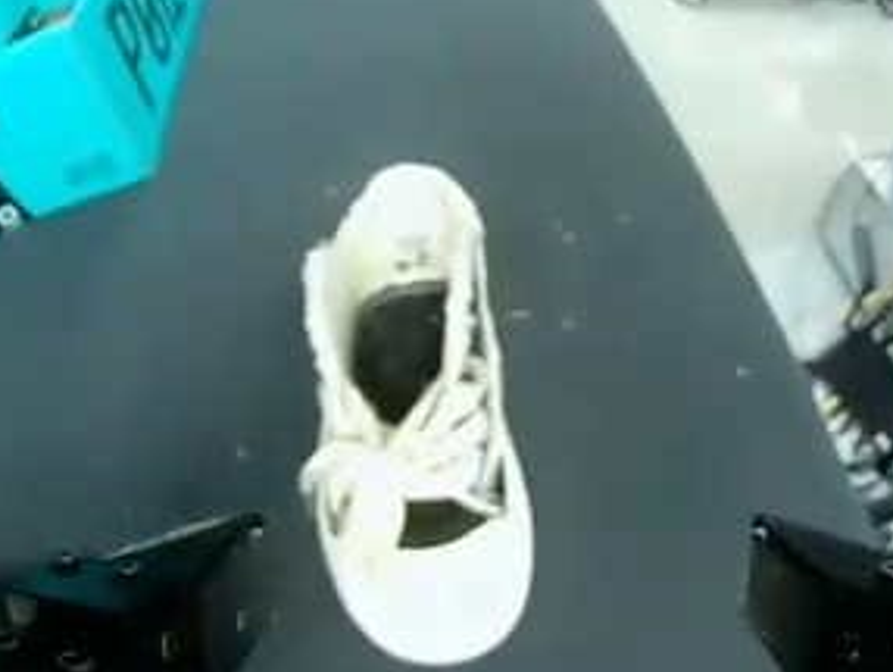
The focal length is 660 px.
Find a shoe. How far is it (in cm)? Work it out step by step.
Pixel: (413, 436)
Edge pixels: (320, 432), (505, 401)
Apparent size = √((505 - 320)² + (432 - 401)²) = 188 px
Physical size ≈ 7.9 cm
Distance from the camera = focal length · physical size / apparent size = 660 · 7.9 / 188 = 27.7 cm
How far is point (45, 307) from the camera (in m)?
0.40
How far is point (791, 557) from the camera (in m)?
0.09
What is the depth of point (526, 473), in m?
0.33
